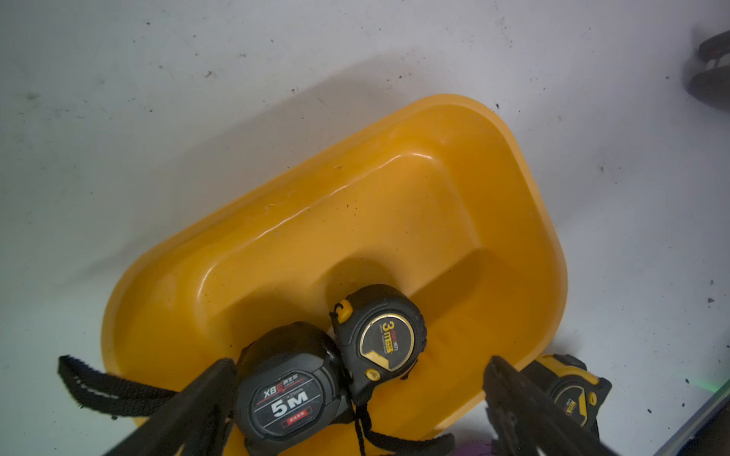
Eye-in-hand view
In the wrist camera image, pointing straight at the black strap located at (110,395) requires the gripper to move down.
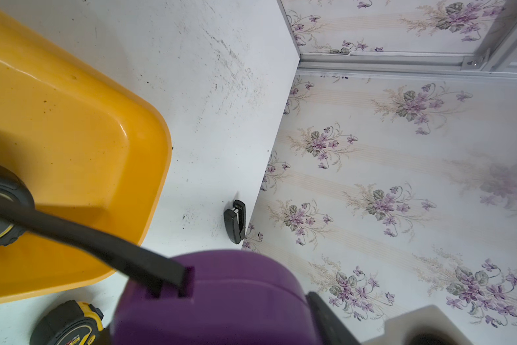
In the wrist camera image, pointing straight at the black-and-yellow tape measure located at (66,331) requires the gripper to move down.
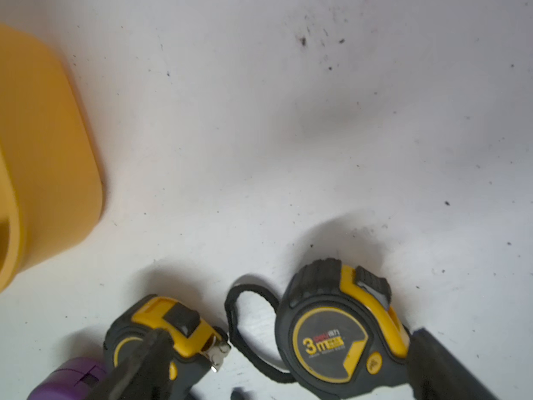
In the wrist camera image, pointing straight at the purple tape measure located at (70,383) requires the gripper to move down.
